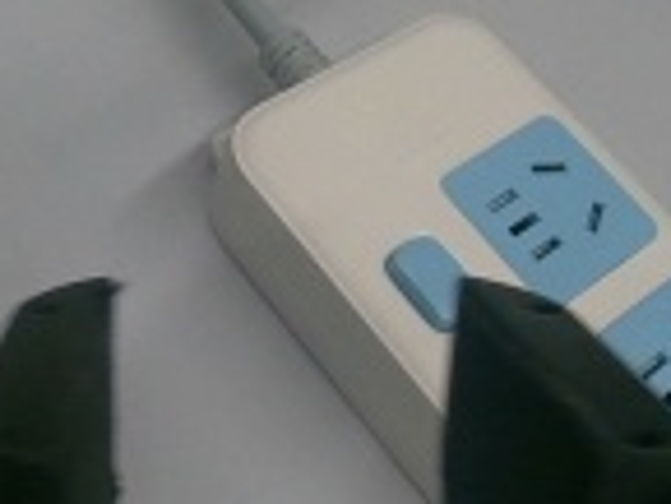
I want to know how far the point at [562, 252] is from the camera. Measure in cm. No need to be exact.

20 centimeters.

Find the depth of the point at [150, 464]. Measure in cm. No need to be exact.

19 centimeters from the camera.

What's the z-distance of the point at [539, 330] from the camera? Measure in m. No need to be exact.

It's roughly 0.09 meters from the lens.

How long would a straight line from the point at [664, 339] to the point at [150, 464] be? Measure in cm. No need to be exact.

Approximately 10 centimeters.

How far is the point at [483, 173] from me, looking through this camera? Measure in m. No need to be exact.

About 0.21 meters.

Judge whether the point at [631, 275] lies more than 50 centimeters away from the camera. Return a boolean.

False

